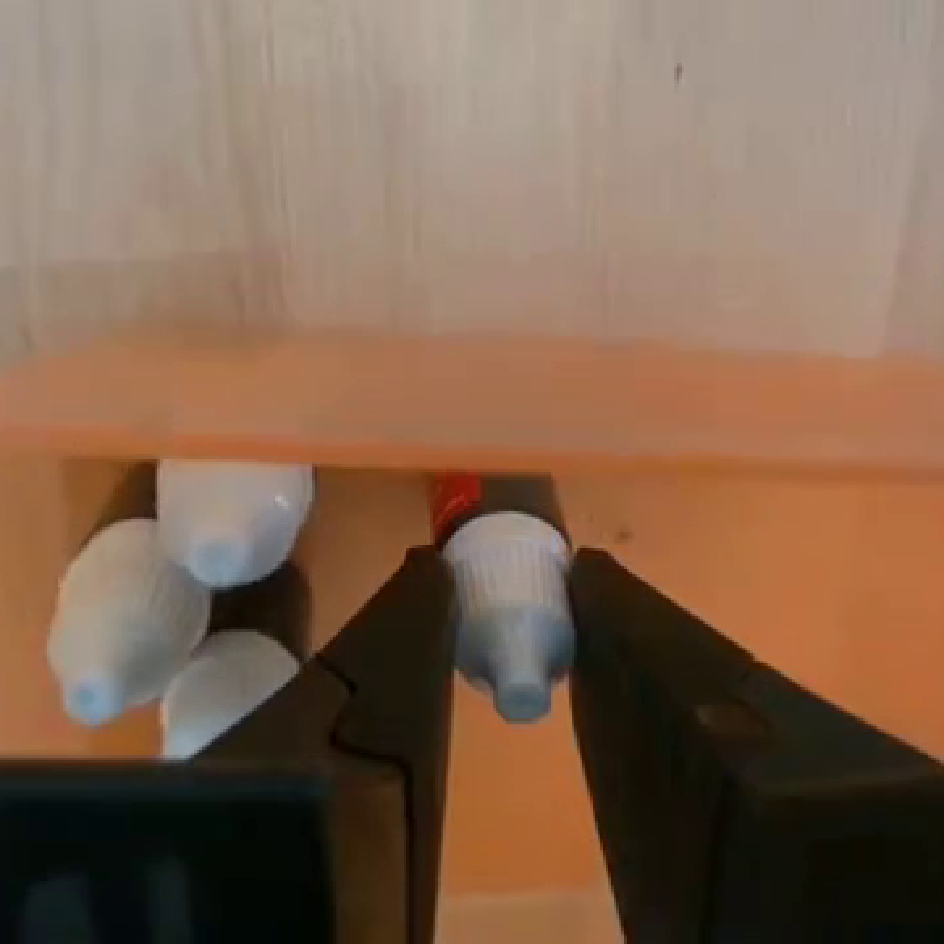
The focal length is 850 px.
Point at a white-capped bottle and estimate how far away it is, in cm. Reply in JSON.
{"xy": [229, 502], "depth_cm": 8.9}
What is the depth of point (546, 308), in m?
0.127
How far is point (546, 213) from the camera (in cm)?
12.2
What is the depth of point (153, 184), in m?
0.114
